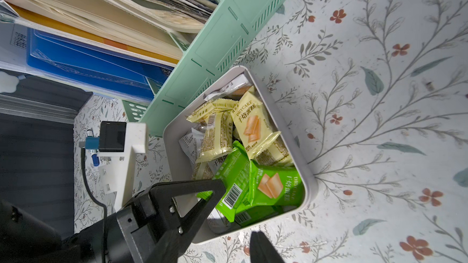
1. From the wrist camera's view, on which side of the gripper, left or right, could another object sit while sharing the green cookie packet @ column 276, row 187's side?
Right.
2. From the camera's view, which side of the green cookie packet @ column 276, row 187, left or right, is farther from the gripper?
Right.
